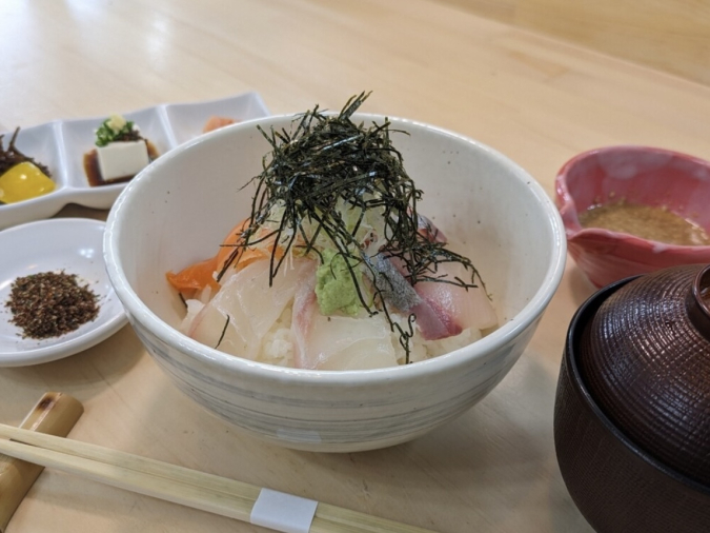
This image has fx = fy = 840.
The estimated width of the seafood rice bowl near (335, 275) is 15.6 centimetres.
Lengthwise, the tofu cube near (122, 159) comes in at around 2.8 centimetres.
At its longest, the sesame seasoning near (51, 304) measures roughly 3.8 centimetres.
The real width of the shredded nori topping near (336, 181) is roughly 6.8 centimetres.
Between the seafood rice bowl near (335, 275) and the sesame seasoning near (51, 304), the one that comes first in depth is the seafood rice bowl.
